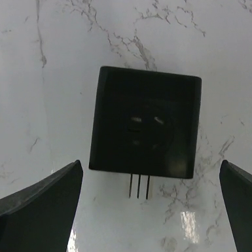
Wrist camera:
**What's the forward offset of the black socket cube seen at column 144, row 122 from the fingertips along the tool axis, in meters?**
0.015

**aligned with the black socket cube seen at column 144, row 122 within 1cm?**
no

